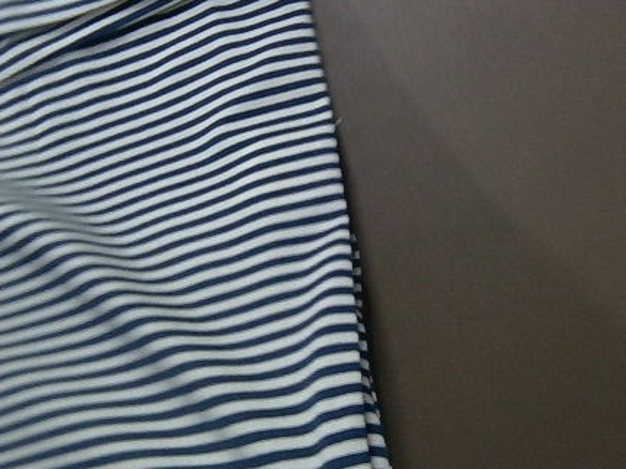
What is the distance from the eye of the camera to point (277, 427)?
247 mm

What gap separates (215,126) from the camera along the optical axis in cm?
27.7

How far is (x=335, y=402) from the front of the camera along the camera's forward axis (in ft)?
0.790

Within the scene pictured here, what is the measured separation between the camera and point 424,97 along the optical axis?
26.2 centimetres

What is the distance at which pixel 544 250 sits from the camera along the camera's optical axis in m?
0.250

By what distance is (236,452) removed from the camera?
251mm

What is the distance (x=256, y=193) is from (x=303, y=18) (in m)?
0.073

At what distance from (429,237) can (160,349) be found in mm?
113

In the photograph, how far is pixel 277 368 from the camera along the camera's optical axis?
254mm

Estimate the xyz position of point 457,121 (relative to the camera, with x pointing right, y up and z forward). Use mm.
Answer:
(56, 44, 259)

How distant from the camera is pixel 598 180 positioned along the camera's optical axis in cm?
24.9

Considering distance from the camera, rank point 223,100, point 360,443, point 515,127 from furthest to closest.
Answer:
point 223,100 → point 515,127 → point 360,443

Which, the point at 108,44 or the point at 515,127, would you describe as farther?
the point at 108,44

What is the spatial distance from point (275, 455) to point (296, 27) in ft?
0.541

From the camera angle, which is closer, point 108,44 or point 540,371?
point 540,371

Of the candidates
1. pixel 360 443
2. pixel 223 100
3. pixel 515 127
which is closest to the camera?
pixel 360 443

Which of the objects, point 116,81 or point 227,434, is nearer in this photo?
point 227,434

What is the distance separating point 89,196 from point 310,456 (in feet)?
0.466

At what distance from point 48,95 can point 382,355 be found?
0.585ft

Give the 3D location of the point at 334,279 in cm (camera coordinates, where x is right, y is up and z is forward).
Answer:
(0.8, -1.7, 25.3)

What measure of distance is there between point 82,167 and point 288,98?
0.310 feet

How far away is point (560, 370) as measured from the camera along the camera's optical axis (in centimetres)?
24.5

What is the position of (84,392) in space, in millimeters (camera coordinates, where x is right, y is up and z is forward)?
(-91, -63, 275)
